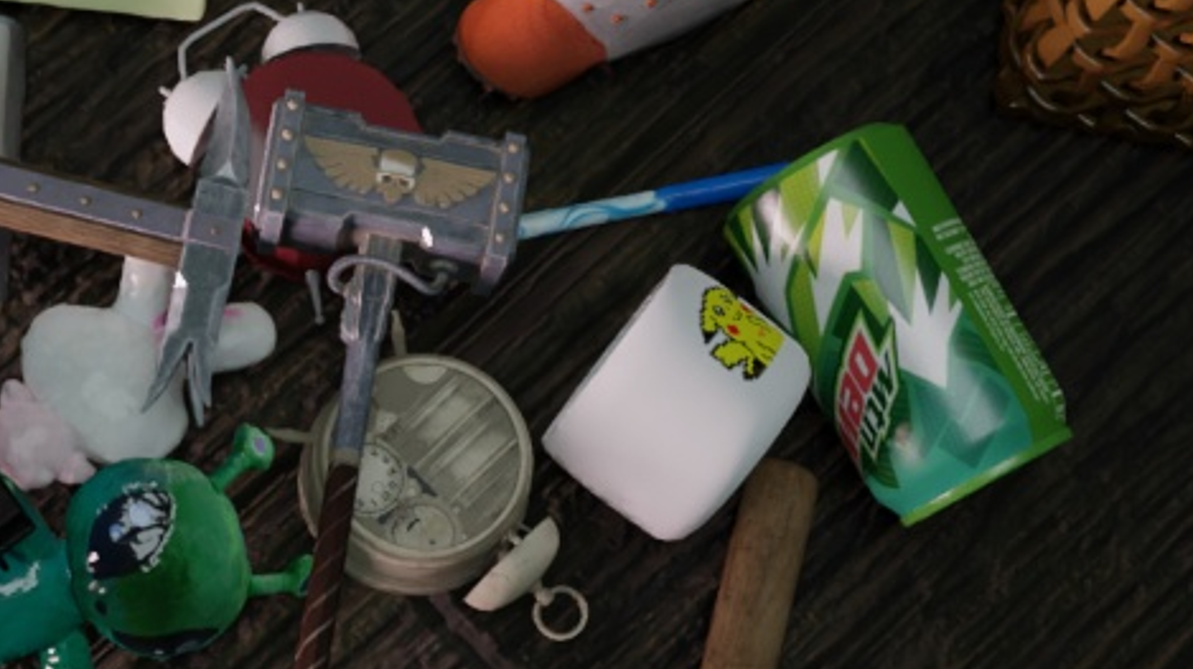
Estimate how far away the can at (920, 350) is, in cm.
92.4
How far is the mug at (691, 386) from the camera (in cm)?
91.2
